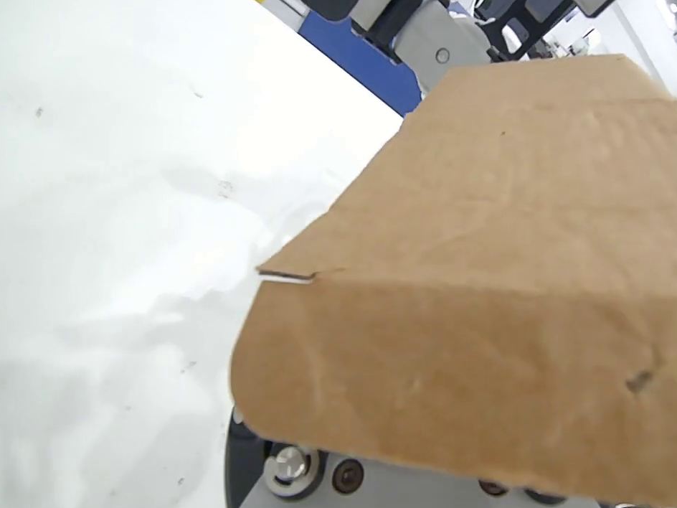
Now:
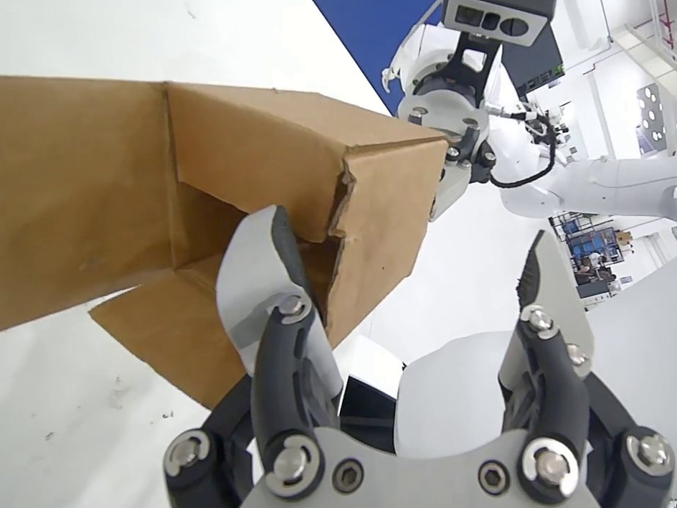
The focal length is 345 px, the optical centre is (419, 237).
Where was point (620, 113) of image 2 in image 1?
[652, 24]
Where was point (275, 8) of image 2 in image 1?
[266, 57]
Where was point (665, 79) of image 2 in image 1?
out of view
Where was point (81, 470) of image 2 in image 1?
[209, 503]
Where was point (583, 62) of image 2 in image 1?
out of view
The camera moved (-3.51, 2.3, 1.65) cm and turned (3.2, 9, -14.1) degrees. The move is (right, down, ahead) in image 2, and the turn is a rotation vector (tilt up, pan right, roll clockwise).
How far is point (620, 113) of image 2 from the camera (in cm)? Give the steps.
Match in image 1: (652, 24)
Lens distortion: too large to triangulate
Depth ≈ 604.2 cm
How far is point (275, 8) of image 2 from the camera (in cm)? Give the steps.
Match in image 1: (266, 57)
Lens distortion: too large to triangulate
Depth ≈ 48.9 cm
